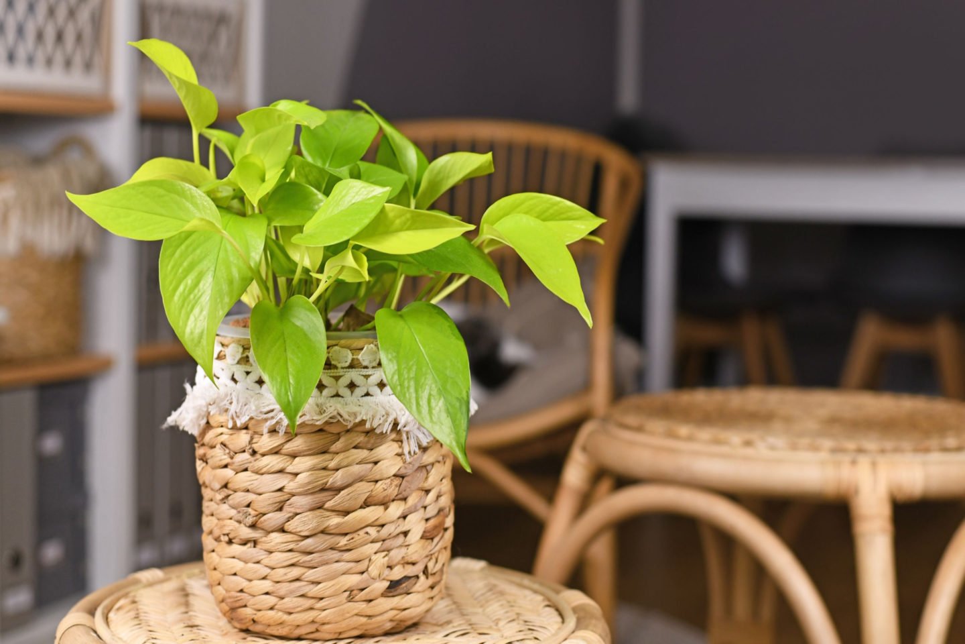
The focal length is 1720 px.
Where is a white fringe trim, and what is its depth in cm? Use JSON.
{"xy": [311, 413], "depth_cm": 101.4}
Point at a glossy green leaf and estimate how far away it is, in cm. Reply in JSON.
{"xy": [427, 369], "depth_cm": 98.4}
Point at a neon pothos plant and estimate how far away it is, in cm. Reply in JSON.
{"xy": [330, 244], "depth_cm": 98.7}
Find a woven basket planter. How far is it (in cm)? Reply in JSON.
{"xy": [319, 507], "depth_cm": 101.9}
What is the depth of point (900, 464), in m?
1.256
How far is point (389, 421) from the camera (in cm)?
102.7
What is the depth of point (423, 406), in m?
0.976
